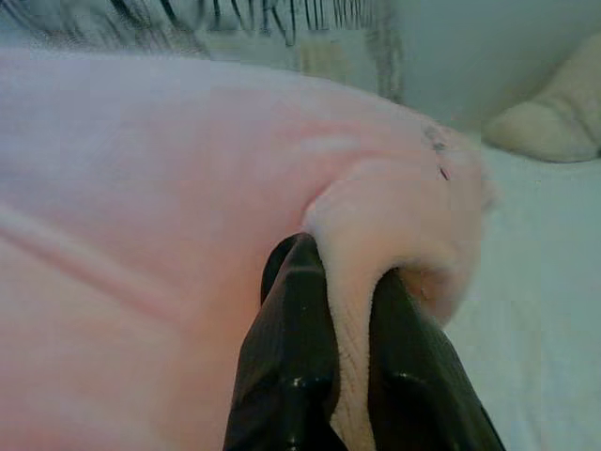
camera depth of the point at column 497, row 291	0.431 m.
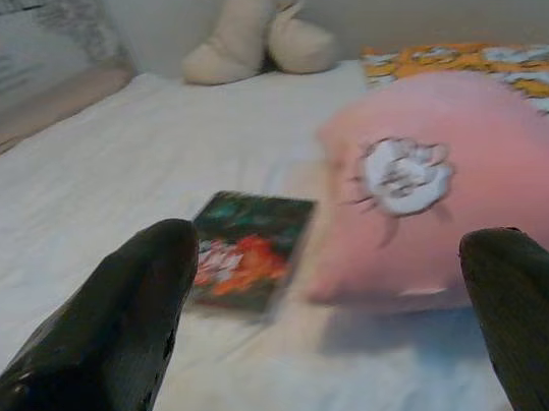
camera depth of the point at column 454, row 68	1.017 m.
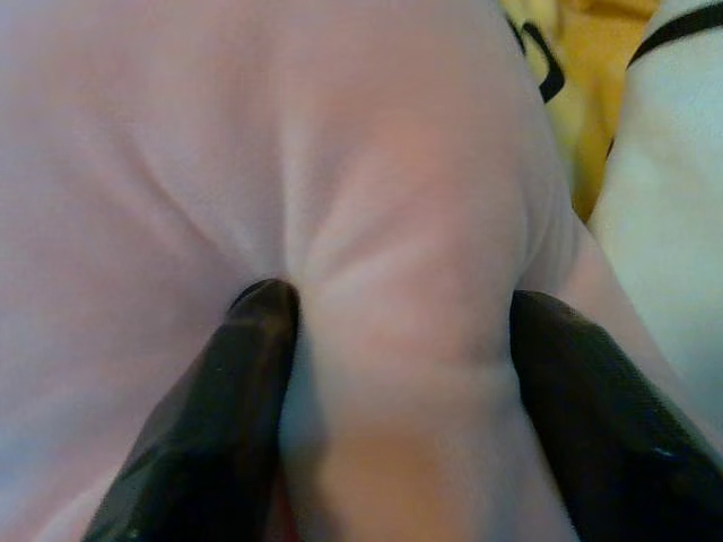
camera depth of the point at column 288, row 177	0.088 m.
